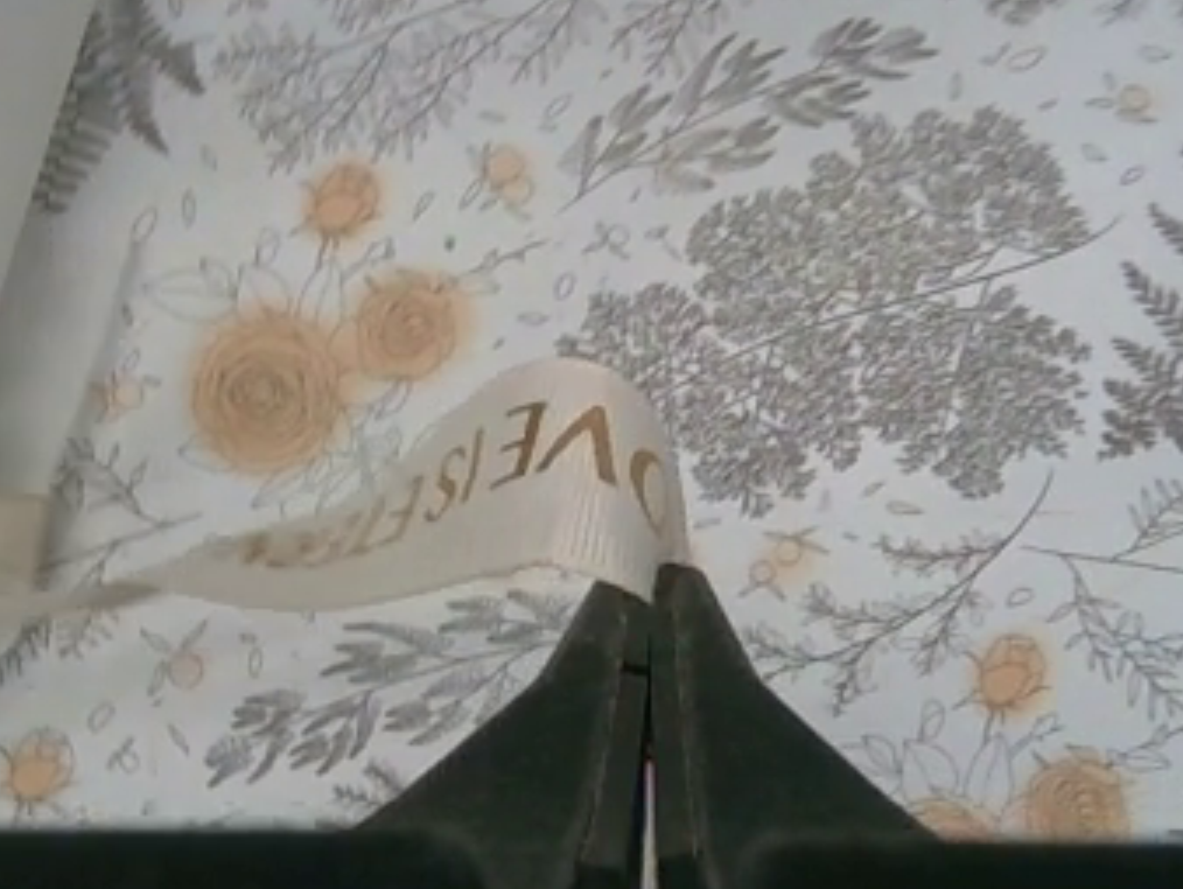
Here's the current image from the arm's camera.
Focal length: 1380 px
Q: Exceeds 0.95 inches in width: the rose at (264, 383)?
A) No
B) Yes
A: B
